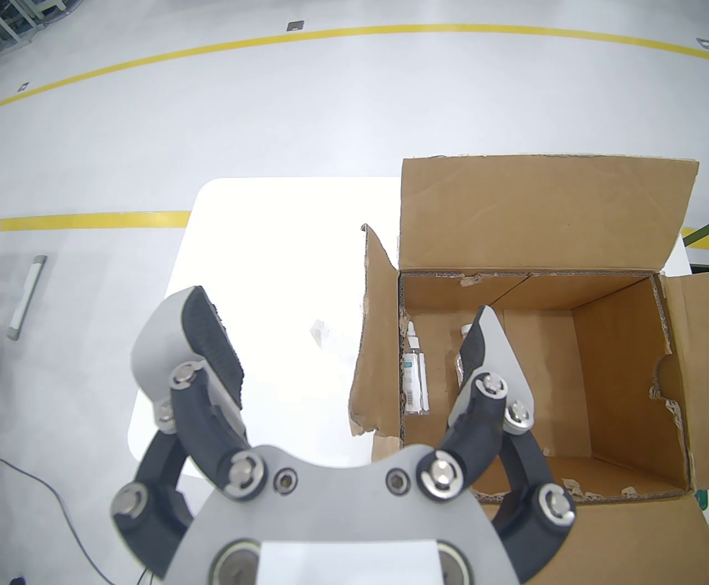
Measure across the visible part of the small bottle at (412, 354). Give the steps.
Real span: about 14.5 cm
Opposite edges: (410, 321), (416, 414)
Span in the image = sqrt((416 - 410)^2 + (414 - 321)^2) = 93 px
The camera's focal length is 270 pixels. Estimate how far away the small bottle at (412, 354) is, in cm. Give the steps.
Distance = focal length * real span / span in the image = 270 * 14.5 / 93 = 42.1 cm
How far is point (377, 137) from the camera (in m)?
1.35
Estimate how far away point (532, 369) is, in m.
0.41
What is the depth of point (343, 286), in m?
0.49
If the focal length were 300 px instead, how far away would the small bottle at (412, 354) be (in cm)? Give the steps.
Distance = focal length * real span / span in the image = 300 * 14.5 / 93 = 46.8 cm
